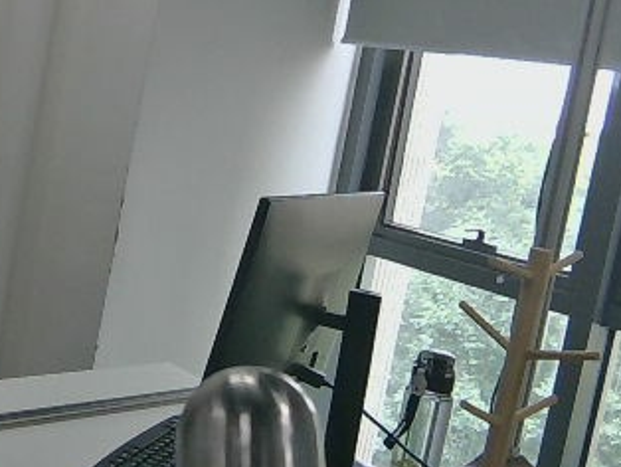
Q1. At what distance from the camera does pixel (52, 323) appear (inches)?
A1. Roughly 104.2 in.

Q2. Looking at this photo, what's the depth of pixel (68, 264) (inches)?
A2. Approximately 102.7 in.

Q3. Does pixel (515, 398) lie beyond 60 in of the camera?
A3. no

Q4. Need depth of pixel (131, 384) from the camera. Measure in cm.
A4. Roughly 166.7 cm from the viewpoint.

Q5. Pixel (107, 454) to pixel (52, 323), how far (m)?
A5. Roughly 1.363 m.

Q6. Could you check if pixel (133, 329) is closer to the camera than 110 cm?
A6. no

